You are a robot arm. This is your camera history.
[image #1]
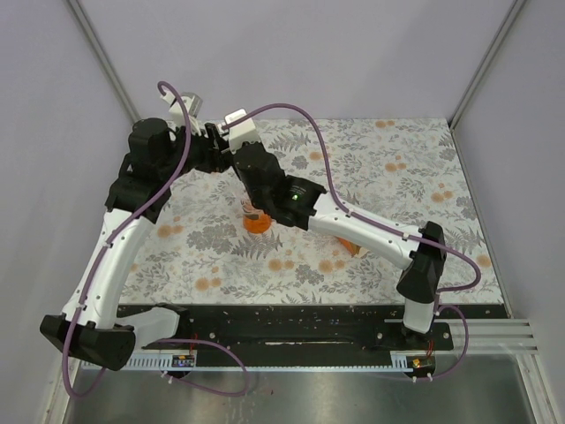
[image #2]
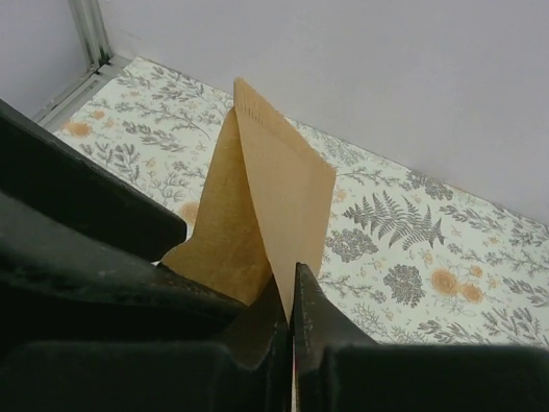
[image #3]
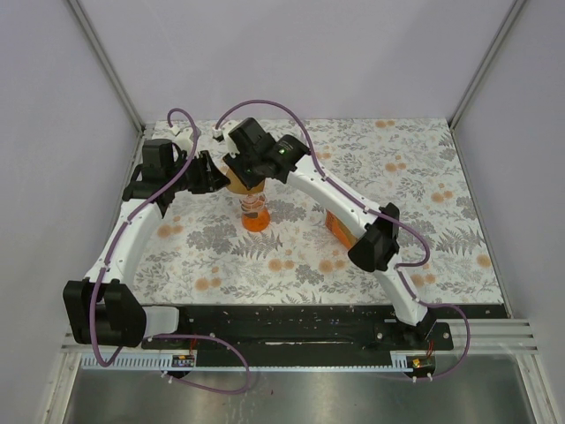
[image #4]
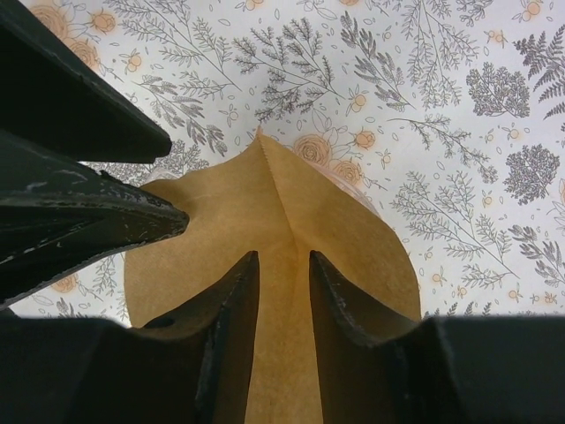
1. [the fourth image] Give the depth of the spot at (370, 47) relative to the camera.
around 33.7 cm
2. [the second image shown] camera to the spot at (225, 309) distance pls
around 9.6 cm
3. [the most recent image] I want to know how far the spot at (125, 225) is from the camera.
around 10.5 cm
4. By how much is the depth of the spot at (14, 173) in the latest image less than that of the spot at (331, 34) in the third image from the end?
48.5 cm
